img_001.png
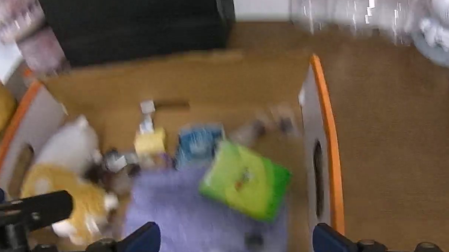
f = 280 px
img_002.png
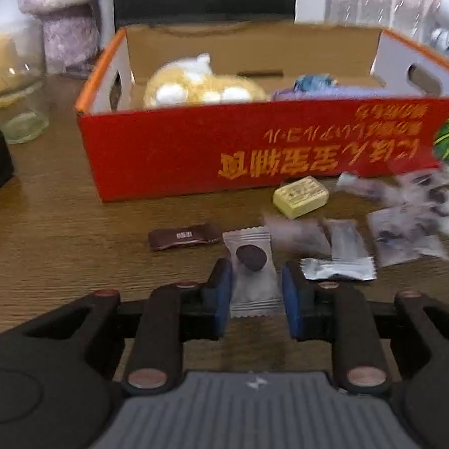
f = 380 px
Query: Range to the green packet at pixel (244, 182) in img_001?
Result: Approximately 22.3cm
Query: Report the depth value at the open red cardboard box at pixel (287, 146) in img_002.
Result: Approximately 24.9cm
